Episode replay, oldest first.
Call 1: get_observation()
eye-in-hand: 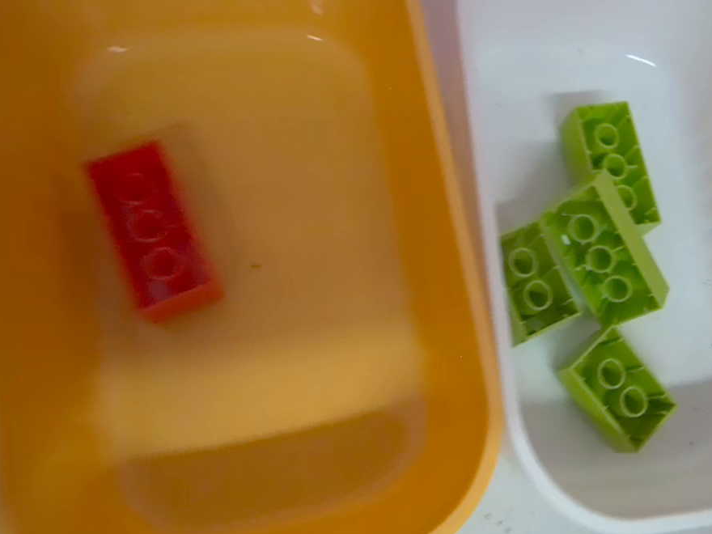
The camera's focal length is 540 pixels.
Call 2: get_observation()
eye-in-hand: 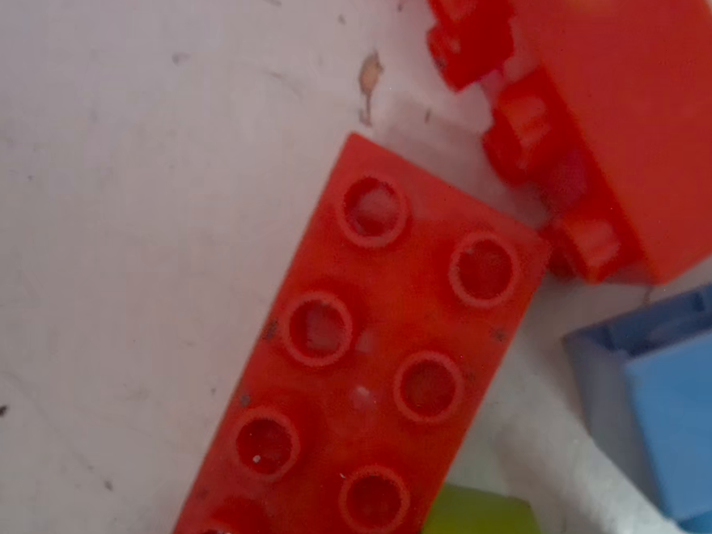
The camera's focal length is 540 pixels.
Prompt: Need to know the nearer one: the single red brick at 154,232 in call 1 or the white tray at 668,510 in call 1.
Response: white tray

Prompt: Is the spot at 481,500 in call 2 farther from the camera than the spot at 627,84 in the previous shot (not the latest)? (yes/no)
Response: no

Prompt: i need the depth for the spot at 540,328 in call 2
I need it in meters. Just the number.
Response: 0.089

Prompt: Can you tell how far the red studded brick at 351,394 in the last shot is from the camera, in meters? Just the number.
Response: 0.072

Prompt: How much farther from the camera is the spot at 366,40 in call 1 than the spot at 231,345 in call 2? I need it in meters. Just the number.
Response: 0.178

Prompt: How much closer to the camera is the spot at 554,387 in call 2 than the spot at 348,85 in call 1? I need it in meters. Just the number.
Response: 0.198

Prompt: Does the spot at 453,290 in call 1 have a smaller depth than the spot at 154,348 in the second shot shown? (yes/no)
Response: no

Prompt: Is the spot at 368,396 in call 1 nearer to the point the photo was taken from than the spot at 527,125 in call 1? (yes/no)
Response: yes

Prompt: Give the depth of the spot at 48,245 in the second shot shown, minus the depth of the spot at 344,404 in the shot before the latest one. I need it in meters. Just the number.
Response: -0.142

